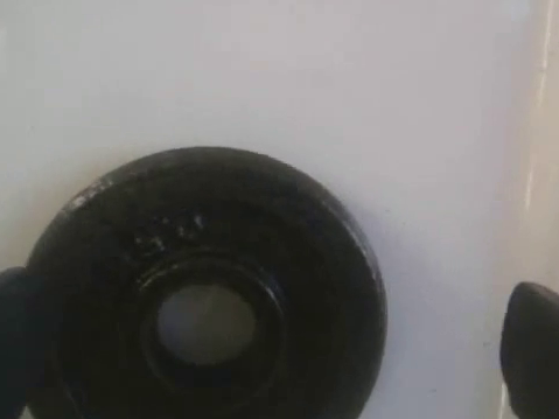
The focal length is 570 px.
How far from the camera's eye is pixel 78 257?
142 mm

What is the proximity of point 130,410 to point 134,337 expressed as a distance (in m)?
0.018

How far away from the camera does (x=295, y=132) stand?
15.7 cm

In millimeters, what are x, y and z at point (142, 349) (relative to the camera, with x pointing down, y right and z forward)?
(35, -34, 145)

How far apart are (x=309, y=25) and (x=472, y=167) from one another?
0.198 feet

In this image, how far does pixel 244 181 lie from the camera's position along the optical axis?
142mm

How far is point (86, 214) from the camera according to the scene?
0.142 metres

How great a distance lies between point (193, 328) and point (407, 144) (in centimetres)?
7.7

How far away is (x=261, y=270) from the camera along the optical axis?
14.5 cm

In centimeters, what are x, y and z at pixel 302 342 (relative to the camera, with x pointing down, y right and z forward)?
(3.4, 0.6, 14.6)

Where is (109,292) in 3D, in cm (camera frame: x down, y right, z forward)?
(2.0, -4.2, 14.2)

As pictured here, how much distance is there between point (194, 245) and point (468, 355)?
0.287 feet

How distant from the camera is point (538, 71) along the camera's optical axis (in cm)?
16.1

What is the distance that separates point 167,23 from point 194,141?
0.032m

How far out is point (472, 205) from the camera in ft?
0.540

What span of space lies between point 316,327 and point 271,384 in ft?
0.060

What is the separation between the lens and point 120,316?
5.64 inches

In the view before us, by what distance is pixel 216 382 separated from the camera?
0.486 feet
